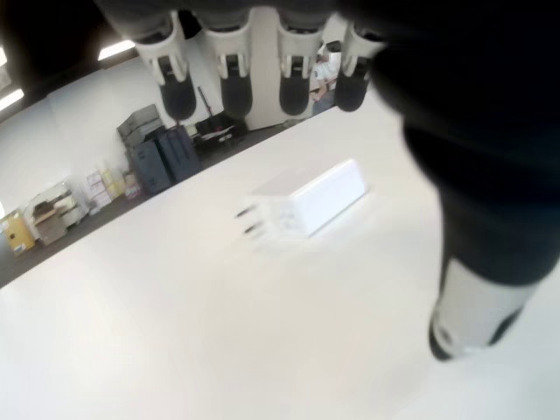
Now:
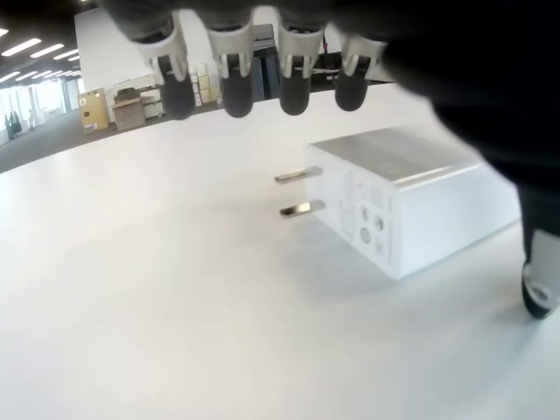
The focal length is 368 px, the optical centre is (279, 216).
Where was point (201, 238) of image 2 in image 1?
[205, 261]
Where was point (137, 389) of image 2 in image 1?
[215, 315]
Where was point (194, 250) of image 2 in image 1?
[205, 267]
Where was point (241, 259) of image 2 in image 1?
[233, 260]
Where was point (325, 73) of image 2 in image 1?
[216, 136]
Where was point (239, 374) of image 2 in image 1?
[256, 290]
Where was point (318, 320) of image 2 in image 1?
[279, 263]
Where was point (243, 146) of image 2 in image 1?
[195, 214]
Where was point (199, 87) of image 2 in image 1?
[104, 185]
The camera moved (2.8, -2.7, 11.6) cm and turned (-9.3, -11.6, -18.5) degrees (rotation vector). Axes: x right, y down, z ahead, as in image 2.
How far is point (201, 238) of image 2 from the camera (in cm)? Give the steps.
In image 1: (205, 261)
Lens distortion: small
Without the rotation = (205, 261) rotated by (9.3, 11.6, 18.5) degrees = (279, 188)
Parallax in x = 279 - 201 = 78 px
Pixels from centre = 279 - 279 = 0 px
Depth = (focal length * move right - pixels from centre * move ahead) / parallax = (368 * 2.8 - 0 * 11.6) / 78 = (1030.4 - 0) / 78 = 1030.4 / 78 = 13.2 cm
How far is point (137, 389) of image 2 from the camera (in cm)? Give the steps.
In image 1: (215, 315)
Lens distortion: too large to triangulate
Depth: about 7.4 cm
